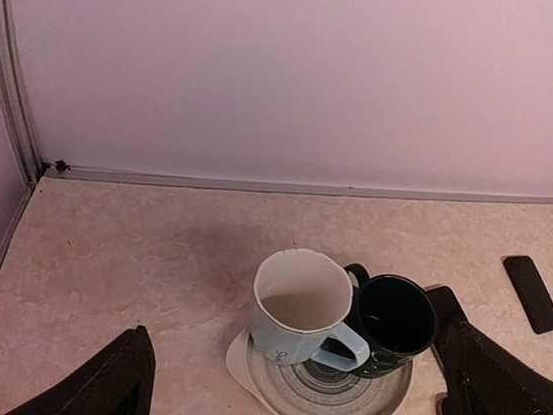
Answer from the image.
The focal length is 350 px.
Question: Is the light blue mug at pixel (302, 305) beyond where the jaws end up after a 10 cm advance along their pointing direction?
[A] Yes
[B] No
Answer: [A] Yes

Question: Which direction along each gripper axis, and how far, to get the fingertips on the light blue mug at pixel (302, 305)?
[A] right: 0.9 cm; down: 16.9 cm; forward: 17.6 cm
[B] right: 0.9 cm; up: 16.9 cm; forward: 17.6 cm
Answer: [A] right: 0.9 cm; down: 16.9 cm; forward: 17.6 cm

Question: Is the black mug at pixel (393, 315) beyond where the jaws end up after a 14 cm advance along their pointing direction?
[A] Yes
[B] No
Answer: [A] Yes

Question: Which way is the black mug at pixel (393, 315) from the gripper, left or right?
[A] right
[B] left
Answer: [A] right

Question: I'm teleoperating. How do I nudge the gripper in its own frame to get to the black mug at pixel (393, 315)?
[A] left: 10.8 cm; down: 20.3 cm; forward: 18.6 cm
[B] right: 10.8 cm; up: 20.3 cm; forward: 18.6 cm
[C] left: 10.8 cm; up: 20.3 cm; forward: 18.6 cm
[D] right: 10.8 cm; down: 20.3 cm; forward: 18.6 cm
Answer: [D] right: 10.8 cm; down: 20.3 cm; forward: 18.6 cm

